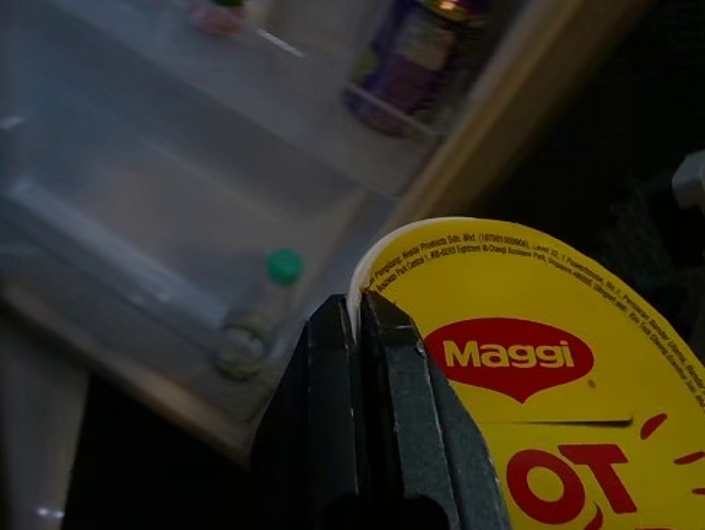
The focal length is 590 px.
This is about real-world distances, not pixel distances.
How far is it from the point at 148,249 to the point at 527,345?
544 mm

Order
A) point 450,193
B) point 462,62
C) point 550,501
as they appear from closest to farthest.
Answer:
1. point 550,501
2. point 462,62
3. point 450,193

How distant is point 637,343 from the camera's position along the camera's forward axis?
0.150 m

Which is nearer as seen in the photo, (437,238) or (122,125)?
(437,238)

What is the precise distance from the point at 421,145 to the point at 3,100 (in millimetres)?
411

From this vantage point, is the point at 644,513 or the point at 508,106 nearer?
the point at 644,513

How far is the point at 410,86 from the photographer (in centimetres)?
37.3

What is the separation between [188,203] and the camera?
55.6cm

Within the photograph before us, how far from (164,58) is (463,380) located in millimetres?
383

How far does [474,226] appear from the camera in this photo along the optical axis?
15.0 cm

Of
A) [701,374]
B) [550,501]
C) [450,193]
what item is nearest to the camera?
[550,501]

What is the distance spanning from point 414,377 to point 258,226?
47.9cm

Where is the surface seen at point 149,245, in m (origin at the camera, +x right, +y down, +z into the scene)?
(-0.217, -0.021, 0.613)

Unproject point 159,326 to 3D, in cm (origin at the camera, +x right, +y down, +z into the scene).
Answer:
(-19.9, 6.4, 59.3)

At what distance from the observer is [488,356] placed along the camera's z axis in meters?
0.137

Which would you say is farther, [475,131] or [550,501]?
[475,131]

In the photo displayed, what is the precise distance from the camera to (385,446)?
74mm

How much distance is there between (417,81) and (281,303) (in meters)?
0.231

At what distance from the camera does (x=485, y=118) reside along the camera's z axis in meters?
0.394

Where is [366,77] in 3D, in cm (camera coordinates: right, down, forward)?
(0.9, -12.4, 38.2)

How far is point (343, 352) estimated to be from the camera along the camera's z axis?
0.088 metres

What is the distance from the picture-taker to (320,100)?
1.334ft
